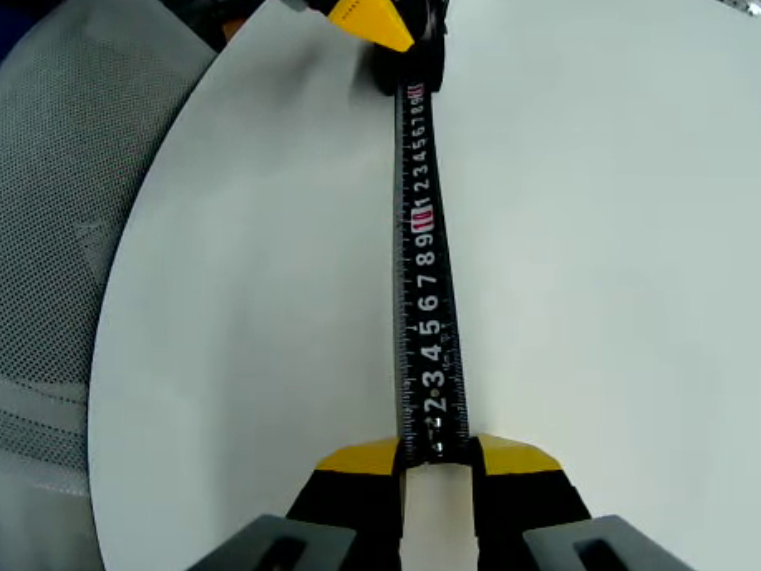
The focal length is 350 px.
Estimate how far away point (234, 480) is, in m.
0.123
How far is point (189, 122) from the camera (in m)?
0.231
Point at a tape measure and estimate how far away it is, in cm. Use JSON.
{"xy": [433, 405], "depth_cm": 11.7}
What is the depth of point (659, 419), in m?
0.123
